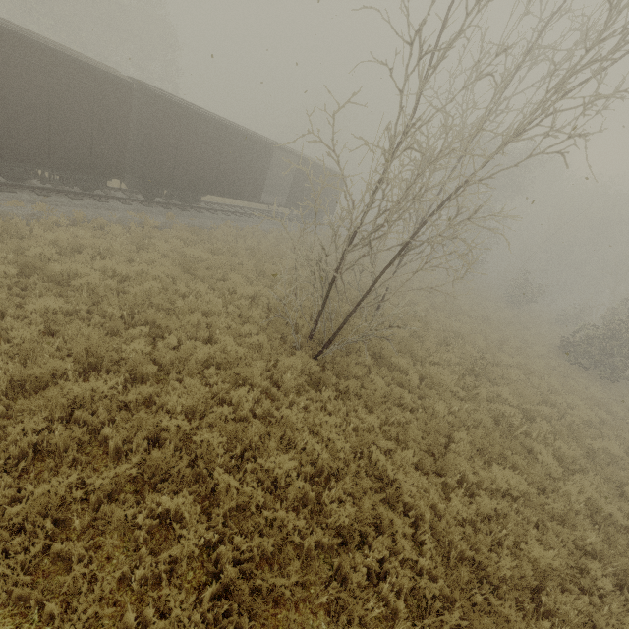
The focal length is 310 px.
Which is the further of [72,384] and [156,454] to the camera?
[72,384]

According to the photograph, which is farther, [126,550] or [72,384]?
[72,384]

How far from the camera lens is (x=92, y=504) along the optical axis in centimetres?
422

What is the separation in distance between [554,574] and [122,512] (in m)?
7.08

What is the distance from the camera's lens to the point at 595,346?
1769cm

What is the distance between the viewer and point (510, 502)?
686 cm

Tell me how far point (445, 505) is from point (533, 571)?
172 cm

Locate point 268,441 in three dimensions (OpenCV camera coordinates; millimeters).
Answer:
(-799, 2224, 5496)

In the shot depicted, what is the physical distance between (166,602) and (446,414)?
7.35 m

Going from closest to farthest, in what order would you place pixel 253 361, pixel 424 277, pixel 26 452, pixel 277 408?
pixel 26 452, pixel 277 408, pixel 253 361, pixel 424 277

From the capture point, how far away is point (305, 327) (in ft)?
33.1

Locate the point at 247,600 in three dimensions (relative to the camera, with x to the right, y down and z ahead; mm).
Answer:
(-800, 3392, 3736)

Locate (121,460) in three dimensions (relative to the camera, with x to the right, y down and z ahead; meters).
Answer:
(-3.02, 2.28, 4.91)

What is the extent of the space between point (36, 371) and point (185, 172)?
13.2 m

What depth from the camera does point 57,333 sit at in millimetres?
6457

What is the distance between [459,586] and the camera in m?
4.79

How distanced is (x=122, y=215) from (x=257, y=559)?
13989mm

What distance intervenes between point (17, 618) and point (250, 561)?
249 cm

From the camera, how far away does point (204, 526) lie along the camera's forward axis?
4.30 meters

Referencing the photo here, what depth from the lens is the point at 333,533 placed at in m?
4.92

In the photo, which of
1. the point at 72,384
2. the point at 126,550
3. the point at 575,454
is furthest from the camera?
the point at 575,454

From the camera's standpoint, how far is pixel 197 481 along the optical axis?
5.15 meters

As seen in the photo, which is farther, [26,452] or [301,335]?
[301,335]
